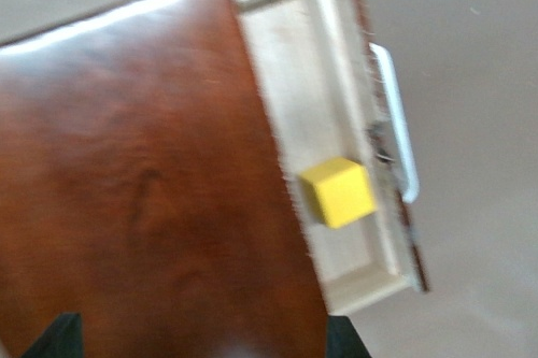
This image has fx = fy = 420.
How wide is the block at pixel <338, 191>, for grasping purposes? I'd say 6.4 cm.
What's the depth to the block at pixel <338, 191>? Somewhere near 39.7 cm.
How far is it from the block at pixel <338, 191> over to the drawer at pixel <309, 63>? Just about 12.8 cm.
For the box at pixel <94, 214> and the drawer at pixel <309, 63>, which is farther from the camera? Probably the drawer.
